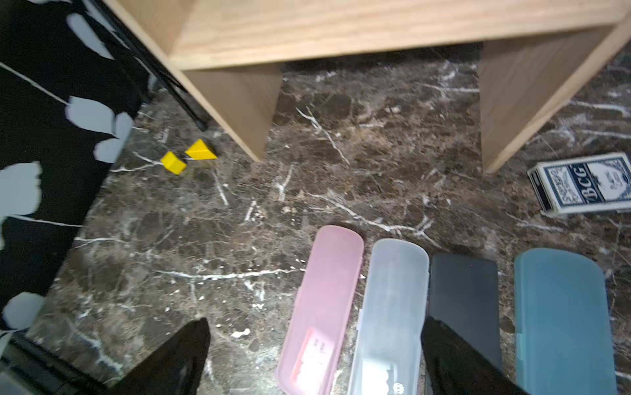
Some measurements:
the pink pencil case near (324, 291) left-right relation to gripper = right
the pink pencil case forward separation from the gripper tips along the tool axis = 168 mm
